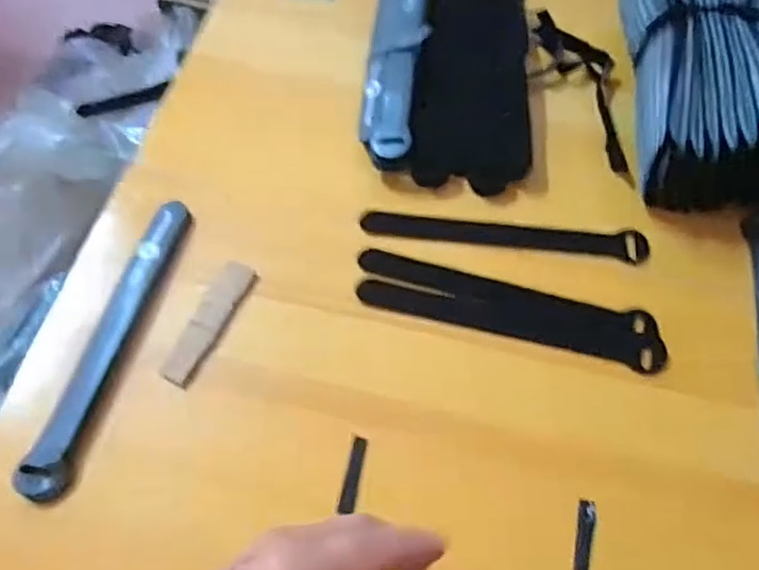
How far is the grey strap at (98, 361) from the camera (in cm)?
40.3
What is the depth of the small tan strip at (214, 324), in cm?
41.7
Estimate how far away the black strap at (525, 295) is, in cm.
43.9
